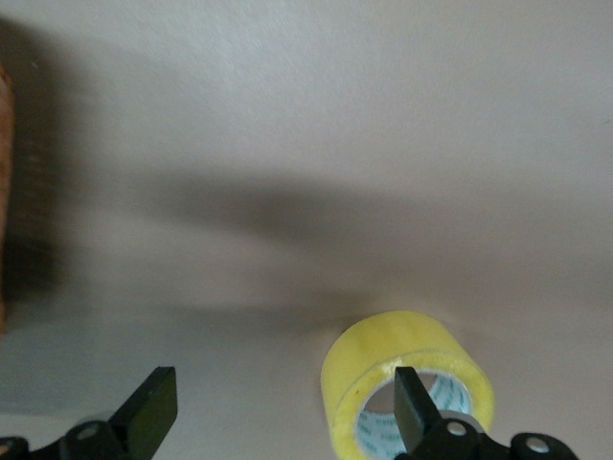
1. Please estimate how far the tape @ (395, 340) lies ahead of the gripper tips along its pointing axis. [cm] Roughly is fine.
7 cm
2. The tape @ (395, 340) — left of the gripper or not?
Nope
